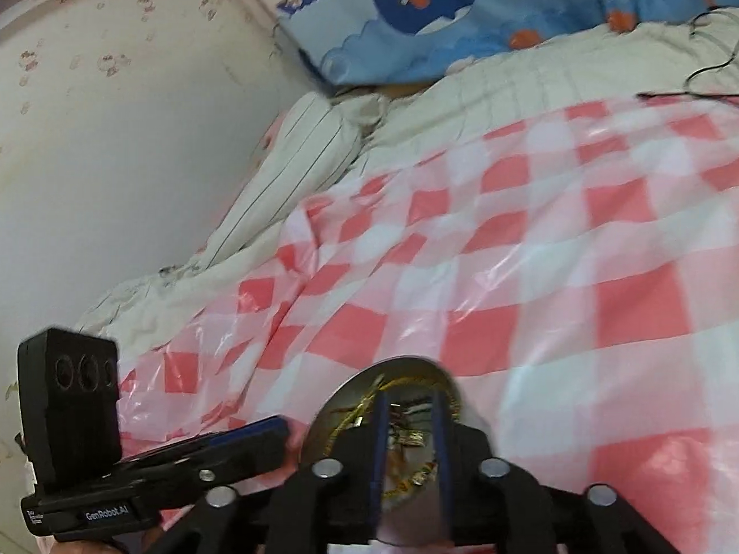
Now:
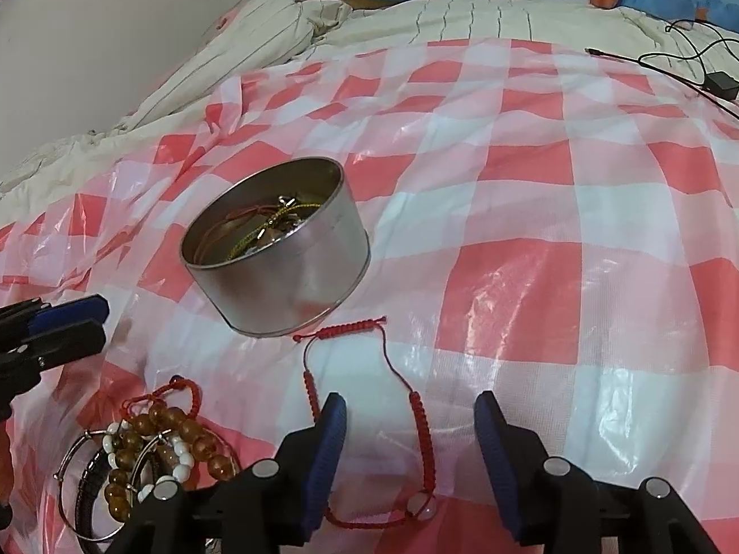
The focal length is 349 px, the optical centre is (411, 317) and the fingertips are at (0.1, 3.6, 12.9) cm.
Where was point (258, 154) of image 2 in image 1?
[351, 320]
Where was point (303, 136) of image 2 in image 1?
[393, 289]
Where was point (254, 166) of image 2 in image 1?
[352, 344]
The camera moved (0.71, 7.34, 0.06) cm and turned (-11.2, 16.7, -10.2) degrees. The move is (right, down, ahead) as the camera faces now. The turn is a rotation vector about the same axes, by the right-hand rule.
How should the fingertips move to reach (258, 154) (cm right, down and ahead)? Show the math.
In image 1: (351, 320)
Lens distortion: too large to triangulate
Depth ~ 25.5 cm
Right of the camera ~ -13.1 cm
Down from the camera ~ -14.1 cm
Offset = (right, down, depth) - fingertips = (-13.1, -14.1, 25.5) - (0.1, 3.6, 12.9) = (-13.2, -17.7, 12.6) cm
If I closed now, would that point be between the fingertips? no
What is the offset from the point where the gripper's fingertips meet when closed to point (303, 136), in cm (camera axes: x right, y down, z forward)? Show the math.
In image 1: (393, 289)
Lens distortion: too large to triangulate
Depth ~ 27.5 cm
Right of the camera ~ -9.8 cm
Down from the camera ~ -16.5 cm
Offset = (right, down, depth) - fingertips = (-9.8, -16.5, 27.5) - (0.1, 3.6, 12.9) = (-9.9, -20.1, 14.6) cm
If I closed now, would that point be between the fingertips? no
